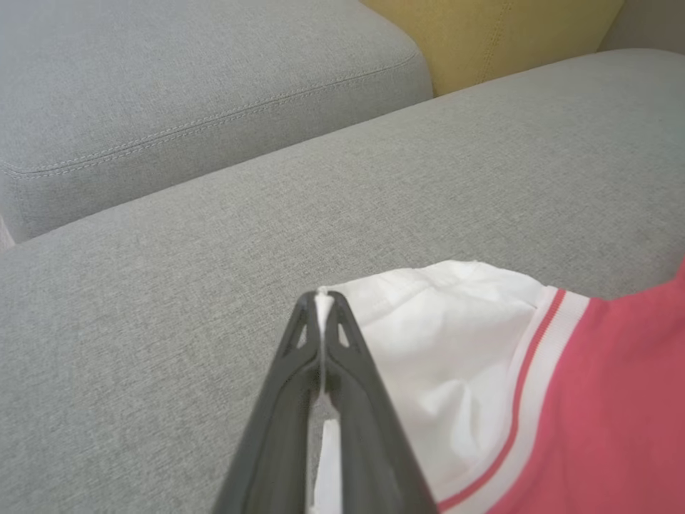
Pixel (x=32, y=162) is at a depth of 30.7 centimeters.
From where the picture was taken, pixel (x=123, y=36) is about 39.8 centimeters away.
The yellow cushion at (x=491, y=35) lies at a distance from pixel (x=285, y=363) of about 55.5 centimeters.
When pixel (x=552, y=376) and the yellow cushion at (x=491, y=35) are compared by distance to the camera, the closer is pixel (x=552, y=376).
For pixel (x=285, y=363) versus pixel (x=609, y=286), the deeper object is pixel (x=609, y=286).
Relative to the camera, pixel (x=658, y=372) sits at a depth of 15.0 centimeters.
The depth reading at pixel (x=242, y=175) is 27.0 centimeters.
